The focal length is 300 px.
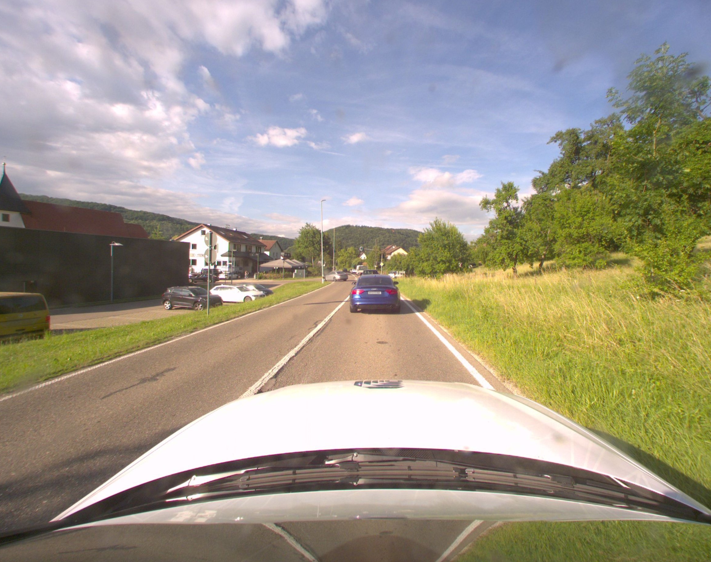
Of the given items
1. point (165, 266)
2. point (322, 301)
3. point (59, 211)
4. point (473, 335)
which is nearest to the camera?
point (473, 335)

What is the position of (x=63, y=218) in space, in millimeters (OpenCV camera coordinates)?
(-60111, -12836, 65213)

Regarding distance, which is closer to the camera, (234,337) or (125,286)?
(234,337)

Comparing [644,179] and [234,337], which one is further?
[644,179]

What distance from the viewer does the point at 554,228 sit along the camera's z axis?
2513 cm

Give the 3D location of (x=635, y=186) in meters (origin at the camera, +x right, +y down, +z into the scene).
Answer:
(8.01, -2.64, 7.79)

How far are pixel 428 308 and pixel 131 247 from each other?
99.2ft

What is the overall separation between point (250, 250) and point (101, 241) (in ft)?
134

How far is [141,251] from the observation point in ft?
98.9

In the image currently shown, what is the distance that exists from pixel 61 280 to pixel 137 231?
62928 mm

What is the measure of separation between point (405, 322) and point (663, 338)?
5408mm

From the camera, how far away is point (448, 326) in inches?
300

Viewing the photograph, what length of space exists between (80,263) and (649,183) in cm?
3526

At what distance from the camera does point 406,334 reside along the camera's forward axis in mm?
6916

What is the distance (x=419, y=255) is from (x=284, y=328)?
24.5 metres

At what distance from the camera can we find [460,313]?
8718 mm

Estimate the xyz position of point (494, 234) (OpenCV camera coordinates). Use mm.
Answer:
(12367, -4054, 25201)

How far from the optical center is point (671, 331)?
4.50 metres

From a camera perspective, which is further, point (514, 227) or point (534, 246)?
point (514, 227)

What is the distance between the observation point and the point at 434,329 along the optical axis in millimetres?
7453

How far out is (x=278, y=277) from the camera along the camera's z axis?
5595cm

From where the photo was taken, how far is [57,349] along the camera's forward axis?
312 inches

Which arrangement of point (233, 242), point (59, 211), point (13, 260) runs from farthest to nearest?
point (59, 211) > point (233, 242) > point (13, 260)
